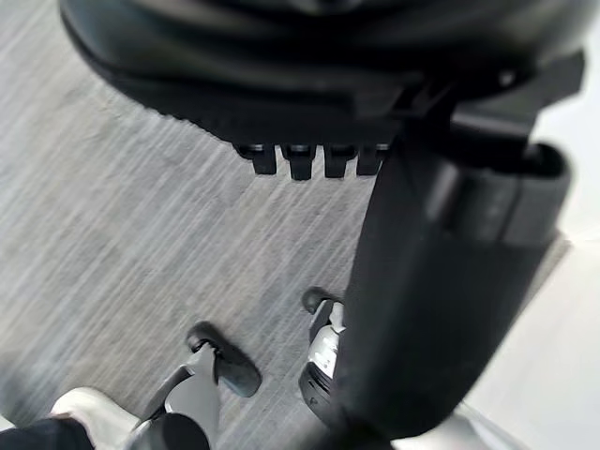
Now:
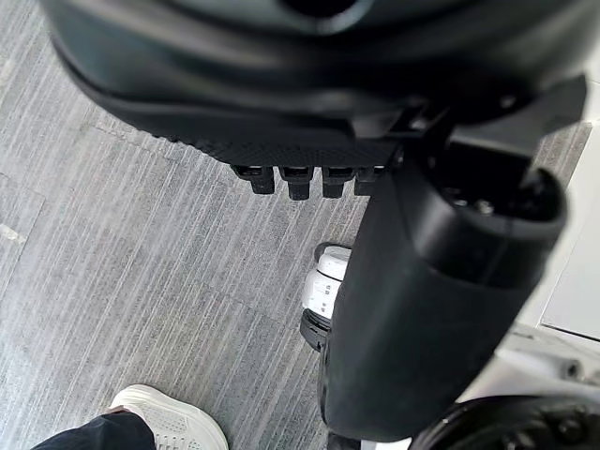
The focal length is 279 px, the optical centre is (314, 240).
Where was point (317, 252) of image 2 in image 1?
[305, 298]
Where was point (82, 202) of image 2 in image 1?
[55, 177]
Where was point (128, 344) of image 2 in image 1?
[82, 344]
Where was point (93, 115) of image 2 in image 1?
[87, 82]
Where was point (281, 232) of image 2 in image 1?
[272, 267]
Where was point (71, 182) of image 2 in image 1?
[46, 151]
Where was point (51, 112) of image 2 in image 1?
[37, 61]
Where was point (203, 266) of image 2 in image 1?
[182, 282]
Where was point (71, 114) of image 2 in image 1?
[61, 72]
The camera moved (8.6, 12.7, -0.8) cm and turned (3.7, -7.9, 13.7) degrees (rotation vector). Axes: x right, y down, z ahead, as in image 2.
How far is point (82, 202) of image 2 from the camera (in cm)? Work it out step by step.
Same point in image 1: (55, 177)
Lens distortion: small
Corrected for the turn = (55, 177) rotated by (-3.7, 7.9, -13.7) degrees = (115, 253)
Parallax in y = 253 - 202 = 51 px
Pixels from centre = 253 - 240 = 13 px
Depth = (focal length · move down - pixels from centre · move ahead) / parallax = (279 · 12.7 - 13 · (-0.8)) / 51 = (3543.3 - (-10.4)) / 51 = 3553.7 / 51 = 69.7 cm
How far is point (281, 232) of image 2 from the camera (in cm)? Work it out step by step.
Same point in image 1: (272, 267)
Lens distortion: small
Corrected for the turn = (272, 267) rotated by (-3.7, 7.9, -13.7) degrees = (320, 289)
Parallax in y = 289 - 232 = 57 px
Pixels from centre = 289 - 240 = 49 px
Depth = (focal length · move down - pixels from centre · move ahead) / parallax = (279 · 12.7 - 49 · (-0.8)) / 57 = (3543.3 - (-39.2)) / 57 = 3582.5 / 57 = 62.9 cm
